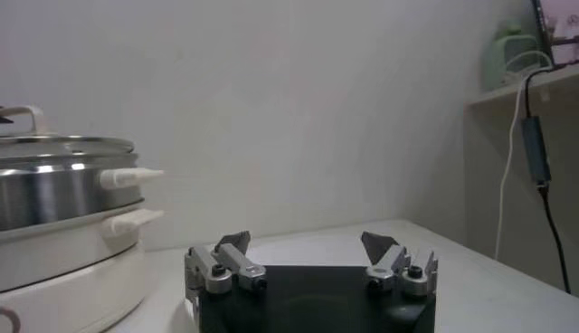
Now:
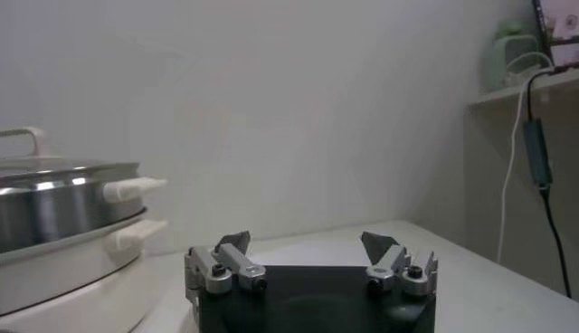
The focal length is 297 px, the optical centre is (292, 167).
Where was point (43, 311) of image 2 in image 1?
[39, 291]
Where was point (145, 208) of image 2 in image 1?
[142, 199]
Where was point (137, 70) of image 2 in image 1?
[141, 68]
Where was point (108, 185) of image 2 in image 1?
[105, 172]
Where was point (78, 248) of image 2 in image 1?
[74, 231]
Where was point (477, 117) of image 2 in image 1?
[476, 116]
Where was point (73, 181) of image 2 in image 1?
[72, 166]
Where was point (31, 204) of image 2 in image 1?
[31, 186]
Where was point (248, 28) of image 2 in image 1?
[249, 28]
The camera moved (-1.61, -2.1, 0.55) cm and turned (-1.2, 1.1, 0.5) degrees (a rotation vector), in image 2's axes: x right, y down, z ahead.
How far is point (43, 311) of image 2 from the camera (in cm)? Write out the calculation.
Match in image 1: (39, 291)
Lens distortion: small
With the camera's turn undone = (39, 291) rotated by (1.2, -1.1, -0.5) degrees = (32, 288)
Disparity in y = 288 - 311 = -23 px
Pixels from centre = 288 - 167 = 121 px
Depth = (focal length × move down - pixels from centre × move ahead) / disparity = (297 × (-2.1) - 121 × 0.55) / (-23) = (-623.7 - 66.55) / (-23) = -690.25 / (-23) = 30.0 cm
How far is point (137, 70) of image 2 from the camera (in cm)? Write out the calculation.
Match in image 1: (141, 68)
Lens distortion: small
With the camera's turn undone = (141, 68) rotated by (1.2, -1.1, -0.5) degrees = (132, 61)
Disparity in y = 61 - 70 = -9 px, too small to triangulate
Depth by eye ≈ 68.6 cm
